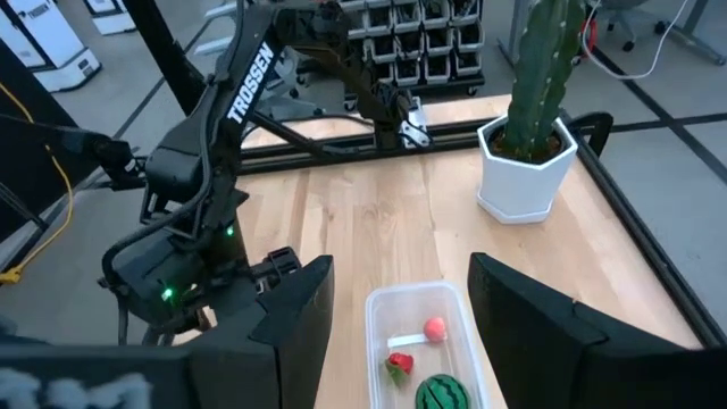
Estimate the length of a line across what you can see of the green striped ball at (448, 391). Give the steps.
Physical size ~ 5.4 cm
Endpoints: (417, 391), (466, 391)
Size in the image = 466 - 417 = 49 px
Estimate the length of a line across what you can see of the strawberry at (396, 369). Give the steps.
Physical size ~ 3.5 cm
Endpoints: (393, 380), (402, 354)
Size in the image = sqrt((402 - 393)**2 + (380 - 354)**2) = 28 px
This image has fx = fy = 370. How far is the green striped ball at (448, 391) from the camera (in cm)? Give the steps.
Depth = focal length * physical size / size in the image = 370 * 5.4 / 49 = 40.8 cm
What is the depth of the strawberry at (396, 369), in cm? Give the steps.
Depth = focal length * physical size / size in the image = 370 * 3.5 / 28 = 46.2 cm
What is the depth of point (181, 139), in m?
0.349
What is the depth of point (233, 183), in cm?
37.3
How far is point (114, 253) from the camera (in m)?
0.316
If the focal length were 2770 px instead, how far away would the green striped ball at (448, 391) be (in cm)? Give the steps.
Depth = focal length * physical size / size in the image = 2770 * 5.4 / 49 = 305.3 cm
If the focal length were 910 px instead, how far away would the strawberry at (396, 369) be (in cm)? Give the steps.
Depth = focal length * physical size / size in the image = 910 * 3.5 / 28 = 113.8 cm
